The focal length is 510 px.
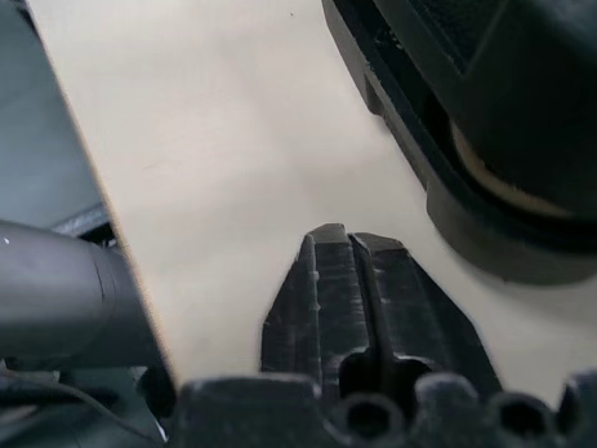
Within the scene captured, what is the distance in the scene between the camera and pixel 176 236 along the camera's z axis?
0.131 metres

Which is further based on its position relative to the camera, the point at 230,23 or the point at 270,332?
the point at 230,23

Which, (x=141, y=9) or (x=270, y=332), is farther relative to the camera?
(x=141, y=9)

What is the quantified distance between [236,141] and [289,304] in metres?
0.077

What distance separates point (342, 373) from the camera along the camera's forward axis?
0.065 meters

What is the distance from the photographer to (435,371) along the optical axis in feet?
0.210

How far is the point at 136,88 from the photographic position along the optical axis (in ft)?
0.525

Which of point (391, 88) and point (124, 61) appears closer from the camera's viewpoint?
point (391, 88)

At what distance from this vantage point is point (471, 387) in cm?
6.1

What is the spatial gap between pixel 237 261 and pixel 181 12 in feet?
0.316

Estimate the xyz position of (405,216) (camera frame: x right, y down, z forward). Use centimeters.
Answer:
(2.6, -0.2, 12.4)

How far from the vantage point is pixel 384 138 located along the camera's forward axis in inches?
5.31

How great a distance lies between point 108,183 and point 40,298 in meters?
0.220

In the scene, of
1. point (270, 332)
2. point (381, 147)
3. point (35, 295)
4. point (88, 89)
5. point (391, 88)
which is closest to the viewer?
point (270, 332)

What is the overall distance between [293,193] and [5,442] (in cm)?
93.6

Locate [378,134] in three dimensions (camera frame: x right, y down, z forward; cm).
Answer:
(2.1, -2.4, 13.6)

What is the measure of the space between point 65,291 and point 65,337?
3.4 cm

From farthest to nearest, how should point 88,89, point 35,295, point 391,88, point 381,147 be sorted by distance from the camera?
point 35,295, point 88,89, point 381,147, point 391,88

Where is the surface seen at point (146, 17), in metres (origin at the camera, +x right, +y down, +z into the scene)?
(-0.052, -0.070, 0.175)

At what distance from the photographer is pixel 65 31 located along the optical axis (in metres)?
0.179

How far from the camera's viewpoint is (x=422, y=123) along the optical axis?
0.104 m

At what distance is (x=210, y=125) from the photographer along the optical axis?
0.147 meters
